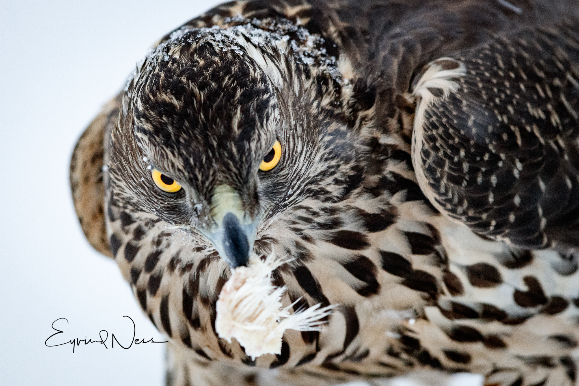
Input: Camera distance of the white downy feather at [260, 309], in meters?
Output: 0.285 meters
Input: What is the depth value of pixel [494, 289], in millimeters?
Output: 344 millimeters
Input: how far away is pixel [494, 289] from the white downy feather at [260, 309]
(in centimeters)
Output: 11.1 centimeters
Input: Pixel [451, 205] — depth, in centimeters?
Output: 30.6 centimeters
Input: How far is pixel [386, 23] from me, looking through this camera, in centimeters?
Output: 33.0 centimeters
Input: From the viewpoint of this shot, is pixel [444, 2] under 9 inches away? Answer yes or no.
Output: no
